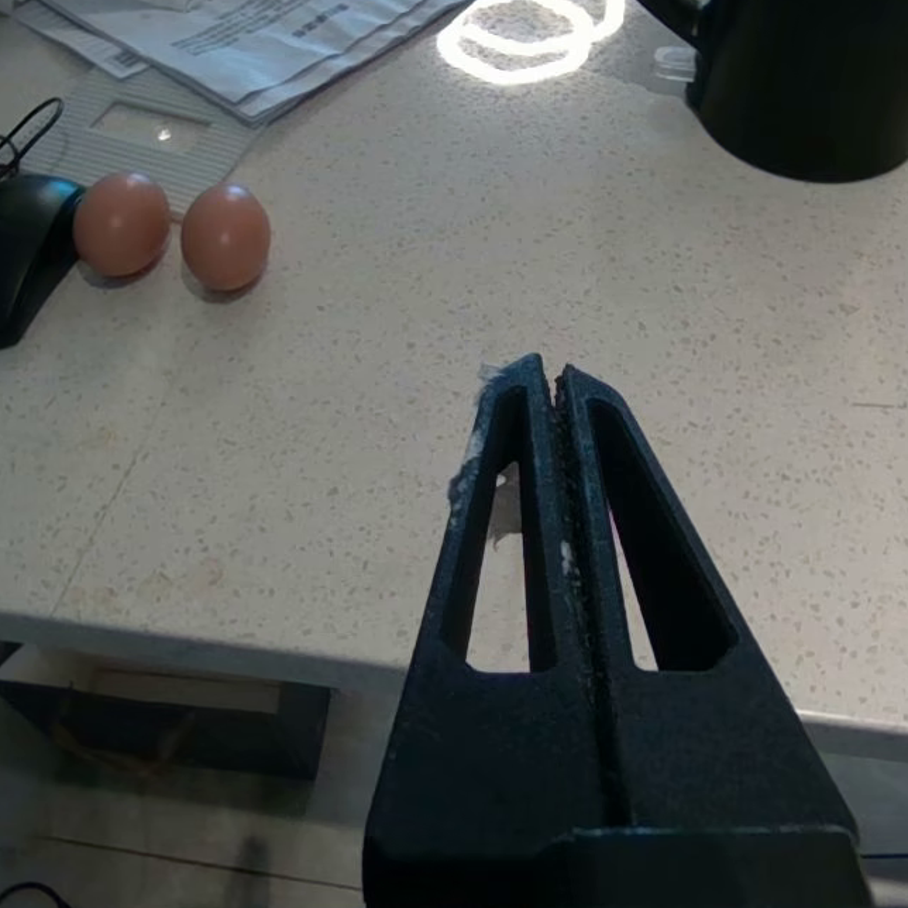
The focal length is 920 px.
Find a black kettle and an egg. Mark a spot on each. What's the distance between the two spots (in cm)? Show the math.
Black kettle: pixel (825, 28), depth ≈ 45.2 cm
Egg: pixel (223, 219), depth ≈ 45.0 cm
Gap in the image plane ≈ 31.4 cm
Depth gap = 45.2 - 45.0 = 0.2 cm
Total distance = √(gap in the image plane² + depth gap²) = √(31.4² + 0.2²) = 31.4 cm
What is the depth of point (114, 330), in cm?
46.0
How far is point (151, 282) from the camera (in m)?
0.476
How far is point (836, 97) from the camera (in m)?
0.475
